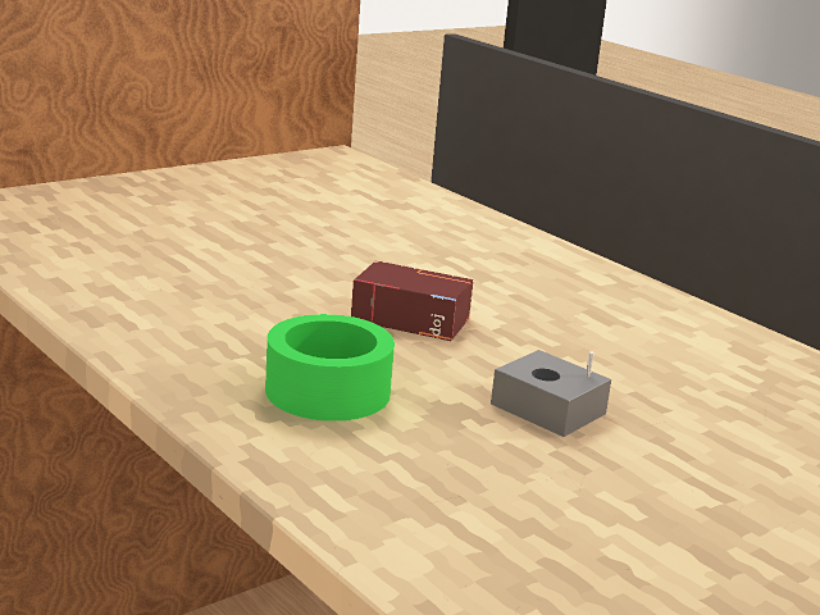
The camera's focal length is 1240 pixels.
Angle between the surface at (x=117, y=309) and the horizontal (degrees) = 0 degrees
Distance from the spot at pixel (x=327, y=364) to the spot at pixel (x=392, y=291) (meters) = 0.196 meters
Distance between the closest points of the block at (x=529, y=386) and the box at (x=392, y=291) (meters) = 0.103 meters
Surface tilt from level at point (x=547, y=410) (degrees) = 90 degrees
